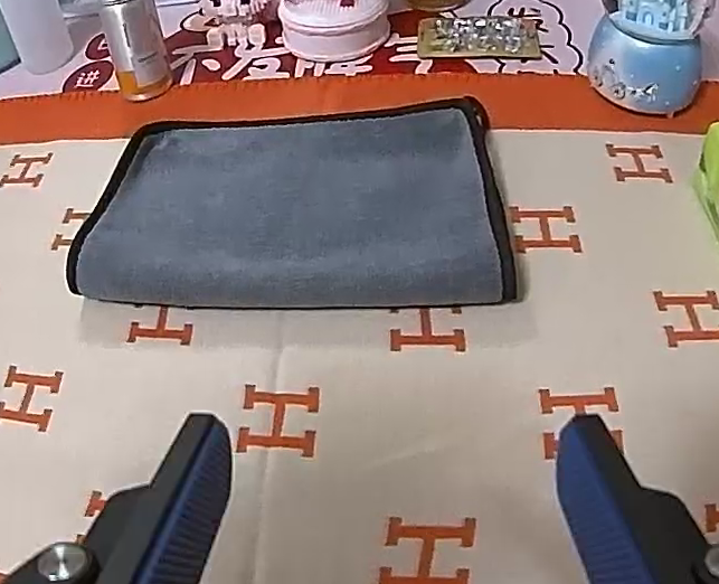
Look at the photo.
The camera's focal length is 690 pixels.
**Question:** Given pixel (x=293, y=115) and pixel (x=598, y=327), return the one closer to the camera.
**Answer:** pixel (x=598, y=327)

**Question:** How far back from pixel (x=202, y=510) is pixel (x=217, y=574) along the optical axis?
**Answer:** 0.226 meters

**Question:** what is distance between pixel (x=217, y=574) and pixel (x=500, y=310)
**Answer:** 0.233 meters

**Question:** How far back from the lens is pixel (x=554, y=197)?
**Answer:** 0.481 meters

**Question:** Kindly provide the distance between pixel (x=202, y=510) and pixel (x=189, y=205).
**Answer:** 0.403 meters

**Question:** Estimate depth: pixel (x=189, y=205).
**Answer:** 0.489 meters

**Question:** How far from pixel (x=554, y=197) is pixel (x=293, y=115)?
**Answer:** 0.230 meters

